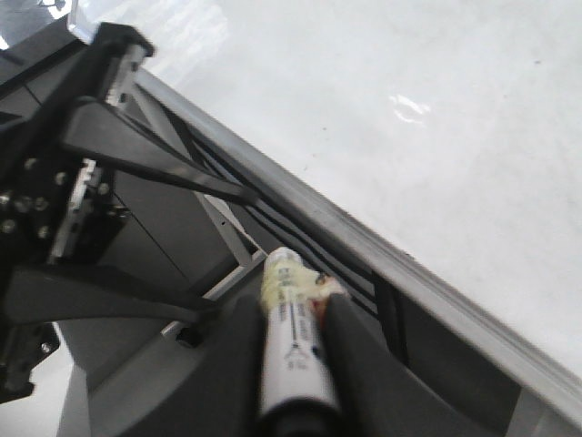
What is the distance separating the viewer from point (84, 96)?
0.617 feet

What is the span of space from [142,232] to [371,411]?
1.08 metres

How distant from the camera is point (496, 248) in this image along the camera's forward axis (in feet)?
0.74

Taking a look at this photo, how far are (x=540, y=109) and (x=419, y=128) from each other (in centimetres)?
6.3

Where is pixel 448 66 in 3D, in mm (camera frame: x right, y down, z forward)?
(83, -76, 241)

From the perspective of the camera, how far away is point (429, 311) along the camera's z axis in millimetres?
250

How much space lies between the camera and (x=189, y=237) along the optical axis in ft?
3.83

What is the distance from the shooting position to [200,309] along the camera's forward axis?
18.9 cm

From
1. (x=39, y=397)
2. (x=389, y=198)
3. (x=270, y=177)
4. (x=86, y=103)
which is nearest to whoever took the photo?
(x=86, y=103)

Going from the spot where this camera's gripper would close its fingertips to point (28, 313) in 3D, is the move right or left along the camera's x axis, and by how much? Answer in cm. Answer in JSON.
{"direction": "left", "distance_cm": 10.3}

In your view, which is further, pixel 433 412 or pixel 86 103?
pixel 86 103

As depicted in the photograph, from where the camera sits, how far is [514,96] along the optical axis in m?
0.22

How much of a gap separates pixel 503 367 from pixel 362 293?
0.27m

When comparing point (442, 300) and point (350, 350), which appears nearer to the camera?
point (350, 350)

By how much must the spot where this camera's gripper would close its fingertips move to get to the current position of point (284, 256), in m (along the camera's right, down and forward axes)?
(-0.004, -0.018, 0.010)

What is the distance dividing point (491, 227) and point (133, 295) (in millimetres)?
173

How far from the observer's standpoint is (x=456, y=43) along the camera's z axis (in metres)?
0.24

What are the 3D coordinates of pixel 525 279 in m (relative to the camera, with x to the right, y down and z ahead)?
(0.111, 0.034, 0.216)

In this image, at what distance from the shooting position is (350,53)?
28.9cm

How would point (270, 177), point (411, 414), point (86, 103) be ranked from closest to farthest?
point (411, 414), point (86, 103), point (270, 177)

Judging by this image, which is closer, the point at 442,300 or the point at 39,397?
the point at 442,300

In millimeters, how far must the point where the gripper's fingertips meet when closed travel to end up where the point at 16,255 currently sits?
123

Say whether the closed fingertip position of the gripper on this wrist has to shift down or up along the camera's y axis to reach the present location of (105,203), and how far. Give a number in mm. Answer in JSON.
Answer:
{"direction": "up", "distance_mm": 34}

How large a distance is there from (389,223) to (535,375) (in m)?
0.11

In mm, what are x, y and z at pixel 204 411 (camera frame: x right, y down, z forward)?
(-13, 30, 66)

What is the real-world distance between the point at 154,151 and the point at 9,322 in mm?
86

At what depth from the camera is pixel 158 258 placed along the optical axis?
1151mm
